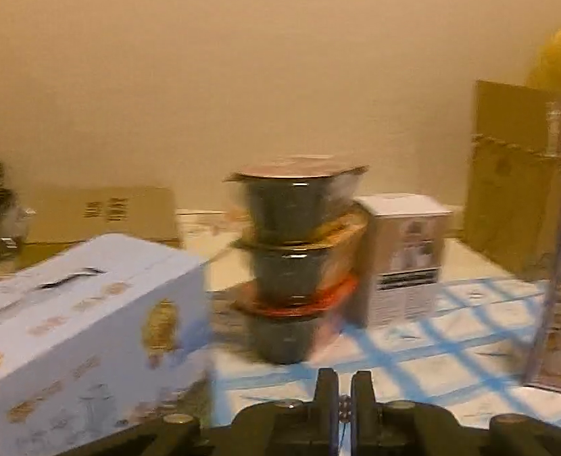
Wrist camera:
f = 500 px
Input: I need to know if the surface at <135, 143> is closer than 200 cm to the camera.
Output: Yes.
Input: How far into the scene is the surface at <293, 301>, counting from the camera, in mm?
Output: 643 mm.
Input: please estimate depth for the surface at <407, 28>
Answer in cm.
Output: 126.7 cm.
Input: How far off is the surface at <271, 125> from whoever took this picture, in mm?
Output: 1248 mm.
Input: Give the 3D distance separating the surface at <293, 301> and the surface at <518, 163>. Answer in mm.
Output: 632 mm.
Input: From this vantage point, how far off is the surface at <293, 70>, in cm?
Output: 122.0 cm.
